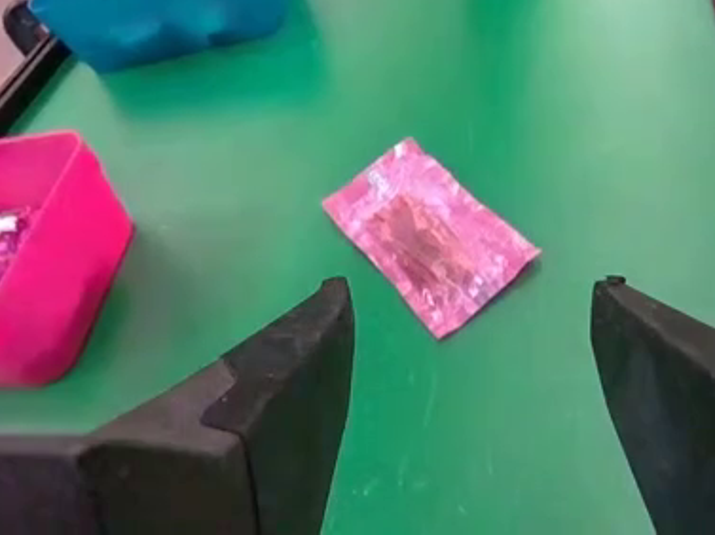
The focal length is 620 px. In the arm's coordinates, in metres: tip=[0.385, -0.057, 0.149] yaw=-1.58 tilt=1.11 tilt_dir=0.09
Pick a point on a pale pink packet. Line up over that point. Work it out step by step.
Pale pink packet: at (427, 234)
Spot straight below the gripper: below the picture
Error right in the picture ≈ -0.033 m
Error up in the picture ≈ 0.140 m
Picture right, in the arm's axes = (cos(yaw), sin(yaw)) = (cos(-1.58), sin(-1.58)) = (-0.009, -1.000)
Picture up, in the arm's axes = (-sin(yaw), cos(yaw)) = (1.000, -0.009)
Move = error right × picture right + error up × picture up = -0.033 × (-0.009, -1.000) + 0.140 × (1.000, -0.009) = (0.140, 0.032) m
New position = tip + move = (0.385, -0.057) + (0.140, 0.032) = (0.525, -0.025) m
Distance to move = √(0.140² + 0.032²) = 0.144 m
Lined up to begin with (within 0.02 m)? 0.144 ≥ 0.02, so no
